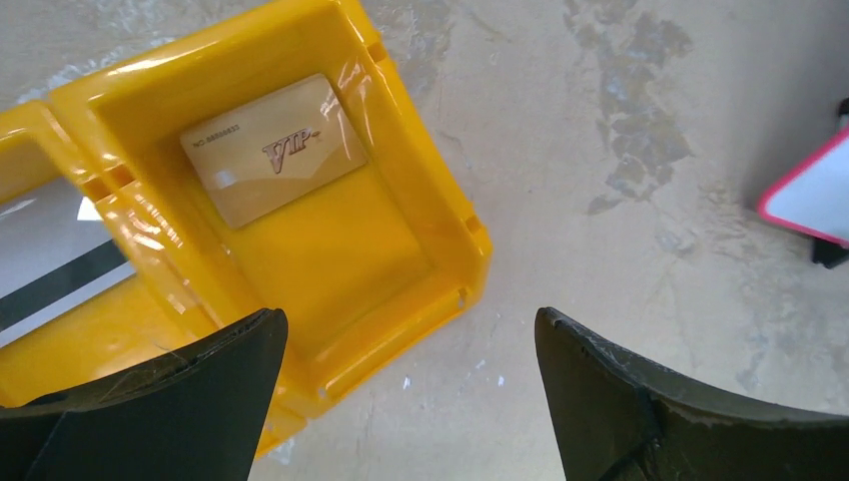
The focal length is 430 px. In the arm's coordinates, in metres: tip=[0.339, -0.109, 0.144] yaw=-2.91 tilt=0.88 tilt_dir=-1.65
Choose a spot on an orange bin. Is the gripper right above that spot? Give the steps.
Orange bin: pixel (400, 271)
Going straight down, the gripper lands at: (346, 283)
Gap right in the picture ≈ 0.036 m
Gap up in the picture ≈ 0.007 m
Picture right, in the arm's axes = (cos(yaw), sin(yaw)) = (cos(-2.91), sin(-2.91)) = (-0.973, -0.230)
Picture up, in the arm's axes = (-sin(yaw), cos(yaw)) = (0.230, -0.973)
Move = gap right × picture right + gap up × picture up = 0.036 × (-0.973, -0.230) + 0.007 × (0.230, -0.973) = (-0.033, -0.015) m
New position = tip + move = (0.339, -0.109) + (-0.033, -0.015) = (0.306, -0.124) m
Distance to move = √((-0.033)² + (-0.015)²) = 0.036 m
Lined up (within 0.02 m)? 0.036 ≥ 0.02, so no
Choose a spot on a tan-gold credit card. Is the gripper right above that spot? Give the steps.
Tan-gold credit card: pixel (275, 148)
Going straight down, the gripper lands at: (346, 283)
Gap right in the picture ≈ -0.041 m
Gap up in the picture ≈ 0.076 m
Picture right, in the arm's axes = (cos(yaw), sin(yaw)) = (cos(-2.91), sin(-2.91)) = (-0.973, -0.230)
Picture up, in the arm's axes = (-sin(yaw), cos(yaw)) = (0.230, -0.973)
Move = gap right × picture right + gap up × picture up = -0.041 × (-0.973, -0.230) + 0.076 × (0.230, -0.973) = (0.057, -0.065) m
New position = tip + move = (0.339, -0.109) + (0.057, -0.065) = (0.396, -0.174) m
Distance to move = √(0.057² + (-0.065)²) = 0.086 m
Lined up (within 0.02 m)? 0.086 ≥ 0.02, so no
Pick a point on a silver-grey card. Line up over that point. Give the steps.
Silver-grey card: pixel (40, 232)
Going straight down, the gripper lands at: (346, 283)
Gap right in the picture ≈ -0.149 m
Gap up in the picture ≈ 0.029 m
Picture right, in the arm's axes = (cos(yaw), sin(yaw)) = (cos(-2.91), sin(-2.91)) = (-0.973, -0.230)
Picture up, in the arm's axes = (-sin(yaw), cos(yaw)) = (0.230, -0.973)
Move = gap right × picture right + gap up × picture up = -0.149 × (-0.973, -0.230) + 0.029 × (0.230, -0.973) = (0.152, 0.006) m
New position = tip + move = (0.339, -0.109) + (0.152, 0.006) = (0.491, -0.103) m
Distance to move = √(0.152² + 0.006²) = 0.152 m
Already lined up (within 0.02 m)? 0.152 ≥ 0.02, so no
